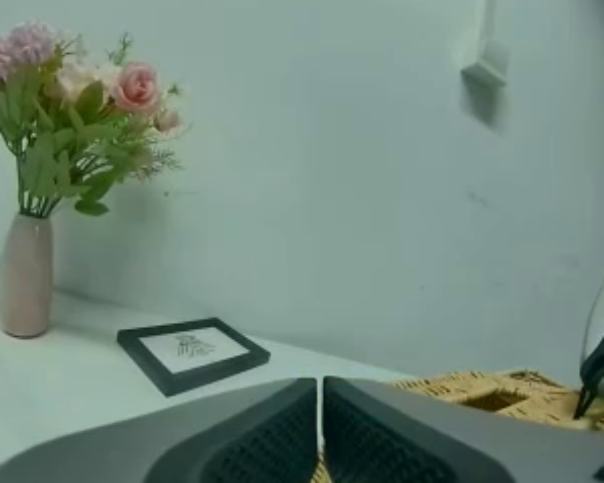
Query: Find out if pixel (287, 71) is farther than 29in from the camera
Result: Nope.
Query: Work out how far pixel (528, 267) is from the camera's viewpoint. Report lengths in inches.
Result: 25in.
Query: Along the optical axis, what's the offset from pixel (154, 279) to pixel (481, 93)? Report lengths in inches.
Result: 4in.
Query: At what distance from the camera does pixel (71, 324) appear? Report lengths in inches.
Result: 13in.
